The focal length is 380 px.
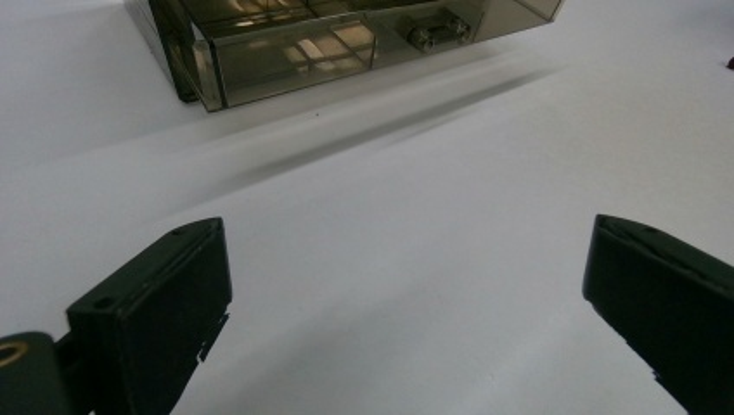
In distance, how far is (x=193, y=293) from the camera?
77mm

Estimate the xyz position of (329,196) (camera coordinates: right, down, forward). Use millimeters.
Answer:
(-18, -5, 176)

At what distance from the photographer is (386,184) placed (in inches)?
7.28

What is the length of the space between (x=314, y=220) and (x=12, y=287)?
0.361 ft

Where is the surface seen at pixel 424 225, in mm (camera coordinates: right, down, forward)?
(26, 8, 171)

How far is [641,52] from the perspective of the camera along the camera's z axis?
316 millimetres

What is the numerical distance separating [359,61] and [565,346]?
0.486ft

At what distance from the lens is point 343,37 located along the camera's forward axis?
6.28 inches

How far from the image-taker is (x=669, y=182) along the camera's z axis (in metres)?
0.210

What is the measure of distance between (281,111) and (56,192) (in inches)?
4.36

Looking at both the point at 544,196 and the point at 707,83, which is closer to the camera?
the point at 544,196

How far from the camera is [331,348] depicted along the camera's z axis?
0.432 feet

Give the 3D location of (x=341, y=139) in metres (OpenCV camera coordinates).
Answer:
(-0.014, -0.037, 0.203)

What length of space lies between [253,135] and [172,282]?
5.47 inches

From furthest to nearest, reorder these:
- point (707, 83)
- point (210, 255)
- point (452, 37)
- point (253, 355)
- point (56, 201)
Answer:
point (707, 83)
point (452, 37)
point (56, 201)
point (253, 355)
point (210, 255)

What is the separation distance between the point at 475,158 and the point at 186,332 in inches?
6.67

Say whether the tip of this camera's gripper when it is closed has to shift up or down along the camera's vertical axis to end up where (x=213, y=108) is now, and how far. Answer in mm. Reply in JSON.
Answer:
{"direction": "up", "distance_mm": 49}

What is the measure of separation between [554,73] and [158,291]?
0.969 feet

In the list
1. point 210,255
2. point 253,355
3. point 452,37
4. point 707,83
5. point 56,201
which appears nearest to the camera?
point 210,255

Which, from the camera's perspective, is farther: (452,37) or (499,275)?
(452,37)

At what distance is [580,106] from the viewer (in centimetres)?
25.0

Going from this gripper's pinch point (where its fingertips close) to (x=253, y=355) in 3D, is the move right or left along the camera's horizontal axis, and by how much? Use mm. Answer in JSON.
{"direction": "left", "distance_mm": 48}

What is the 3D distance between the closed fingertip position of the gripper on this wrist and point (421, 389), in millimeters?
56

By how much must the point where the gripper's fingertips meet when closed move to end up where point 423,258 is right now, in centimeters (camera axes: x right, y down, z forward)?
(1.4, 1.4, 4.7)

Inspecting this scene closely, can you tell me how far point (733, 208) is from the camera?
0.202 m

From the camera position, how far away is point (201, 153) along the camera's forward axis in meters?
0.185

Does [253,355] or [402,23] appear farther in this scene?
[402,23]
